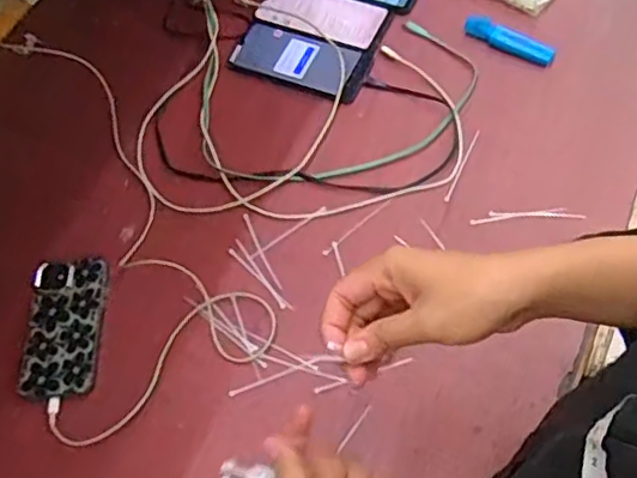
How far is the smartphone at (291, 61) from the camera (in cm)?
84.8
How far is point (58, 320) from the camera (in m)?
0.700
